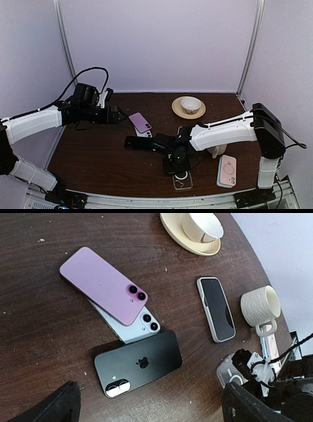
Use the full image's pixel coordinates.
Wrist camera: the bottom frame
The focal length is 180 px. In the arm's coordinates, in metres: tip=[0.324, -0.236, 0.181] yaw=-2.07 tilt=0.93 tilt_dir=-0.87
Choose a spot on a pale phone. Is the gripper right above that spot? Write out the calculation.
Pale phone: at (144, 324)
Where the gripper would land: (101, 383)
Offset right in the picture ≈ 0.065 m
Offset up in the picture ≈ 0.097 m
Picture right, in the arm's axes = (cos(yaw), sin(yaw)) = (cos(-2.07), sin(-2.07)) = (-0.479, -0.878)
Picture up, in the arm's axes = (-sin(yaw), cos(yaw)) = (0.878, -0.479)
Move = offset right × picture right + offset up × picture up = 0.065 × (-0.479, -0.878) + 0.097 × (0.878, -0.479) = (0.054, -0.104) m
Target = tip + move = (0.324, -0.236) + (0.054, -0.104) = (0.378, -0.340) m
Length of the move = √(0.054² + (-0.104)²) = 0.117 m
Lined up (within 0.02 m)? 0.117 ≥ 0.02, so no
